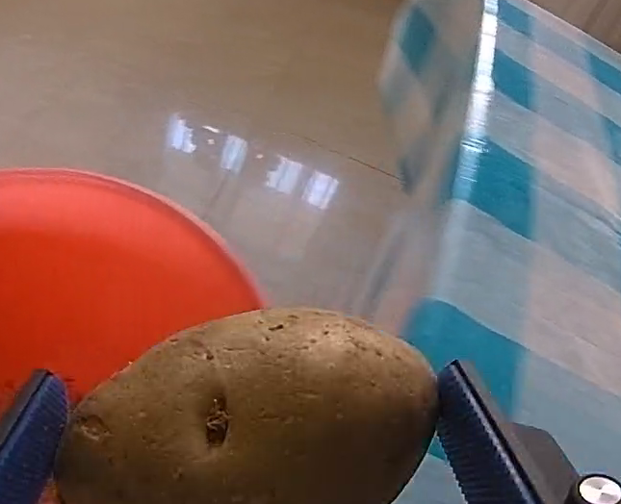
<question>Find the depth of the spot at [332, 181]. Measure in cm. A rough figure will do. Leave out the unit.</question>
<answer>111</answer>
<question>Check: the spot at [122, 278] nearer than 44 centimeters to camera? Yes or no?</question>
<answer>Yes</answer>
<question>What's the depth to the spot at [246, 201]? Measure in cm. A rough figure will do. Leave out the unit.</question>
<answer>102</answer>
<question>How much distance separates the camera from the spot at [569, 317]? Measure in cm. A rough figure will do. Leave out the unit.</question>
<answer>22</answer>
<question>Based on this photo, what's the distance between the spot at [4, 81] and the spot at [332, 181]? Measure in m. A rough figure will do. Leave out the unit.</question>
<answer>0.67</answer>
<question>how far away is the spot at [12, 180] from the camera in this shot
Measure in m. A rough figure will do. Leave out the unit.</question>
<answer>0.26</answer>
